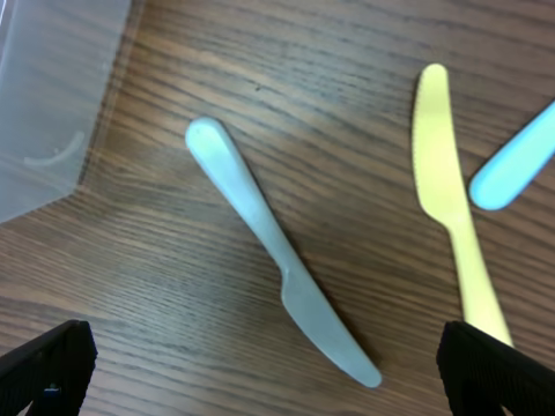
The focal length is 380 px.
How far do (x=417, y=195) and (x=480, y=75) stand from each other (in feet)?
0.212

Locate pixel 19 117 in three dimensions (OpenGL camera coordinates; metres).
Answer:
(-0.093, 0.033, -0.130)

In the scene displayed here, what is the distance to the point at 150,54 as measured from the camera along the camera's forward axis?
19.2 centimetres

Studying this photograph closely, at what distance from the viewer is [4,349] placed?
0.232 meters

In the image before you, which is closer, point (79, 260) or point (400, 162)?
point (400, 162)

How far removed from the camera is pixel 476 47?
18.3 centimetres

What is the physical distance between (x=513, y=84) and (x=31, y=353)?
217 millimetres

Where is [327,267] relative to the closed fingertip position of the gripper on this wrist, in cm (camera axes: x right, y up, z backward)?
(3.2, 0.2, -11.4)

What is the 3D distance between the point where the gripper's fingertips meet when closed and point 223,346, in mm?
138

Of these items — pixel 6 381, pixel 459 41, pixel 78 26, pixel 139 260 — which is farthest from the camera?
pixel 139 260

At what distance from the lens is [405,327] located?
21.2 cm

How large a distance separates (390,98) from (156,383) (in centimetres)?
21.3

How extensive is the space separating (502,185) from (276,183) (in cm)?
11.3

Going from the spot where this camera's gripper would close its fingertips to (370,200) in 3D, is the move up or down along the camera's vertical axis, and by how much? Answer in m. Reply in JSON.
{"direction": "up", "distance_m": 0.038}

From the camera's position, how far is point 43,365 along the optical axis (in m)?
0.073

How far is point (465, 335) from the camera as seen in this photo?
8.6 cm

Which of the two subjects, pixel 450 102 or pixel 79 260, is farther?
pixel 79 260

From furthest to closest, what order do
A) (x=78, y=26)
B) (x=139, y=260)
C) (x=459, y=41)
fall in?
(x=139, y=260), (x=459, y=41), (x=78, y=26)

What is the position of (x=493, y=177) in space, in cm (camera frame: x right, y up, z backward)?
(10.7, 1.5, -19.0)

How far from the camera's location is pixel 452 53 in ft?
0.604

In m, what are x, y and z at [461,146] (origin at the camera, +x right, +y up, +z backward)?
(0.092, 0.031, -0.192)

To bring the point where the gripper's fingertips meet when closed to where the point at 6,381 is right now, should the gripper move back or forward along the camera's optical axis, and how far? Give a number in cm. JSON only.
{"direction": "back", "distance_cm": 3.2}

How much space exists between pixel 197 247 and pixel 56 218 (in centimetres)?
8.6

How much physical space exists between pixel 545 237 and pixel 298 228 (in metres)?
0.127

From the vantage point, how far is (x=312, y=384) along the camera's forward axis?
223 mm

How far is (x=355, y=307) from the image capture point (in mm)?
212
